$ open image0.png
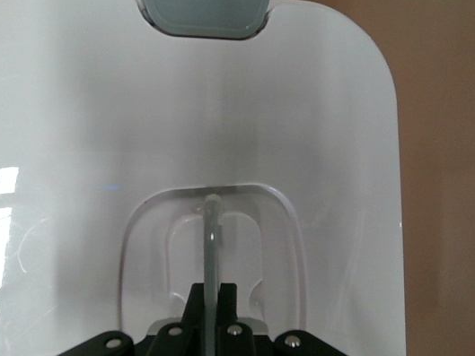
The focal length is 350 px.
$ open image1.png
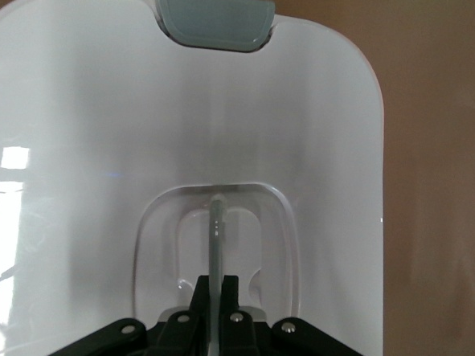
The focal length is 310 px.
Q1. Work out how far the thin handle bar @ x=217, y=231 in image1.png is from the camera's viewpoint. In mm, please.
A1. 180 mm

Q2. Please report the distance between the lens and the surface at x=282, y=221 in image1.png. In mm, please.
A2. 210 mm

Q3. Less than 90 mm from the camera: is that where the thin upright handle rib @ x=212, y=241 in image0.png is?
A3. No

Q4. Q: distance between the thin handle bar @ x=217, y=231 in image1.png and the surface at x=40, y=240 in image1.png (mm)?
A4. 97 mm

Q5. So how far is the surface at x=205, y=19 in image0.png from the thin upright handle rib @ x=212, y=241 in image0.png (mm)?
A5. 119 mm

